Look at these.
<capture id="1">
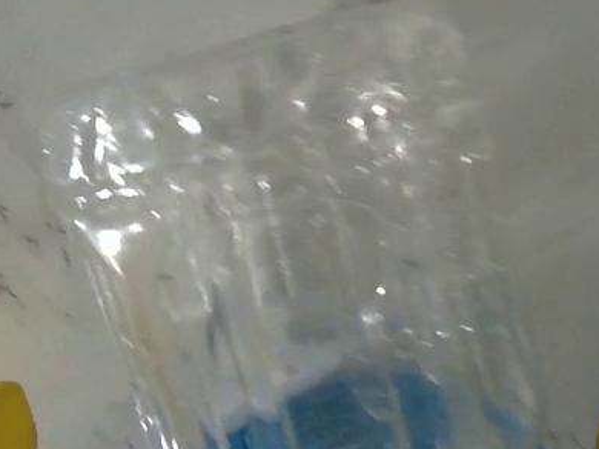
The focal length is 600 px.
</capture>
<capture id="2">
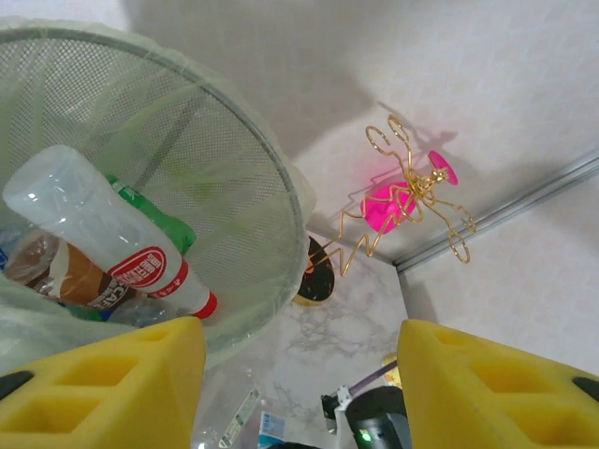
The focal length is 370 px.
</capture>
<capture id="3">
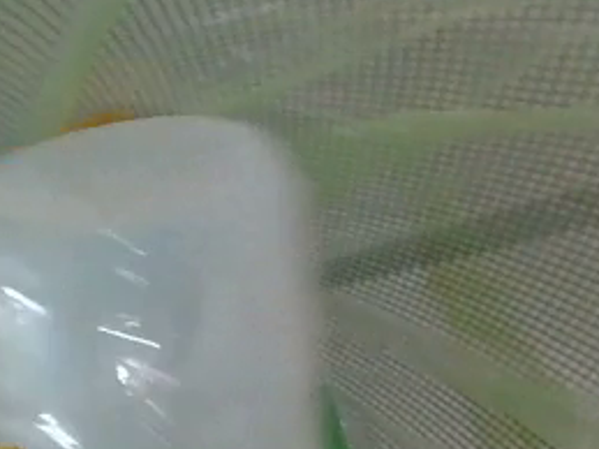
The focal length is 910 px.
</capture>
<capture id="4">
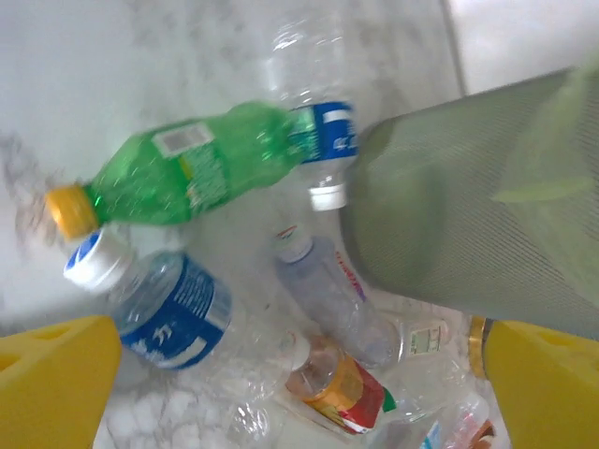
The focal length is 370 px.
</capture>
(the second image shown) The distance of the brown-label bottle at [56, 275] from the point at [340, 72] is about 17.2 in.
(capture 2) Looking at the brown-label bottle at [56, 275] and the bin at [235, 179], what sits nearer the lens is the brown-label bottle.
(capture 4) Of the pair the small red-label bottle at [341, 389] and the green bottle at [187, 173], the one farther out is the small red-label bottle.
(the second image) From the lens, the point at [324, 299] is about 27.8 in away.
